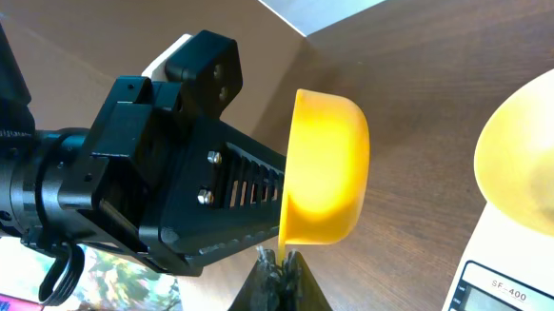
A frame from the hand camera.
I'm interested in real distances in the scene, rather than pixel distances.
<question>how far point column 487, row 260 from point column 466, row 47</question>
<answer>About 28.2 centimeters.</answer>
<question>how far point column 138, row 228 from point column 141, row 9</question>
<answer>About 81.6 centimeters.</answer>
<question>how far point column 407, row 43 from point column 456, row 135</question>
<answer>About 23.1 centimeters.</answer>
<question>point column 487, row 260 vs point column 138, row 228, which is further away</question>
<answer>Point column 487, row 260.</answer>
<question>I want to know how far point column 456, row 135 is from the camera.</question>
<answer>About 33.8 centimeters.</answer>
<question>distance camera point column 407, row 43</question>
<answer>About 50.0 centimeters.</answer>
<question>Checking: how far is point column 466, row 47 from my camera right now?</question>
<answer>About 38.8 centimeters.</answer>
